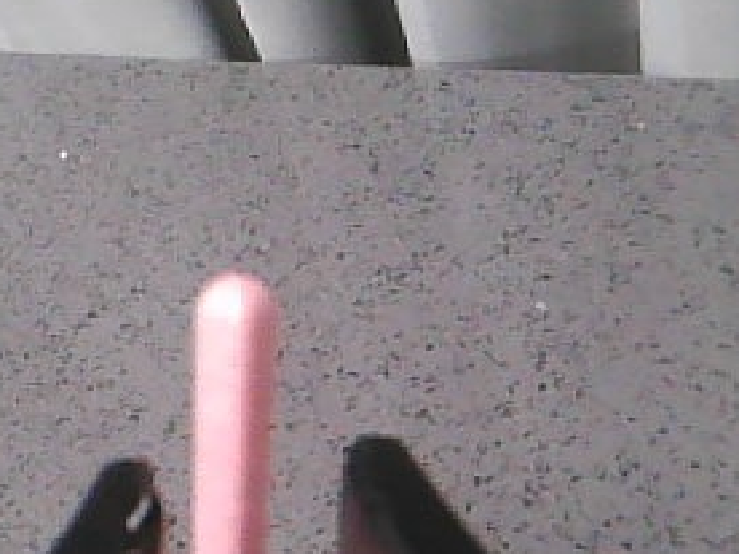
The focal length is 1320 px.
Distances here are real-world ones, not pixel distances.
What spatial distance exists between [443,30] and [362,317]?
0.428 feet

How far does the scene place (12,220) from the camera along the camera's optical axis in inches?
18.48

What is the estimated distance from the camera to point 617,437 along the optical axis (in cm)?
35.7

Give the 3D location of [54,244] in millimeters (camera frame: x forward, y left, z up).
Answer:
(456, 110, 11)

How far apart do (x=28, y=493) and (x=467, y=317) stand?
0.14 m

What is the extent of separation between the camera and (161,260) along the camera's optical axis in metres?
0.44

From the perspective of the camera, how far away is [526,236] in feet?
1.35

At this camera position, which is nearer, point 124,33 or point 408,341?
point 408,341

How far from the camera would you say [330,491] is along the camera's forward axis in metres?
0.36

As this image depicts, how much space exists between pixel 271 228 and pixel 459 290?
0.235 feet

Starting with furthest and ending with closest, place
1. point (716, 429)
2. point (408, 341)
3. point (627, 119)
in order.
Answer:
point (627, 119), point (408, 341), point (716, 429)

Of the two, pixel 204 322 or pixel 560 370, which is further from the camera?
pixel 560 370

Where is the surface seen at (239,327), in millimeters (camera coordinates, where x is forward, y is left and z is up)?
(112, 11, -4)

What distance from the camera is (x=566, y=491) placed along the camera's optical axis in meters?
0.35

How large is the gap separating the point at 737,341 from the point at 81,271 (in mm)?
211

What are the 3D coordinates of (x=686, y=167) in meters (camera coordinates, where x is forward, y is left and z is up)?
(0.415, -0.096, 0.034)

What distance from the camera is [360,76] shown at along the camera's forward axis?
1.571 feet

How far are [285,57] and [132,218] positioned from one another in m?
0.09

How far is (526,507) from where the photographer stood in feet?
1.14

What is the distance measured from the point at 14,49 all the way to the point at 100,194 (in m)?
0.11

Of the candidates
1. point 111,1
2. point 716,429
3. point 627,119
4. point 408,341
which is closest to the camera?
point 716,429

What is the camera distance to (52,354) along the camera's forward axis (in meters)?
0.42
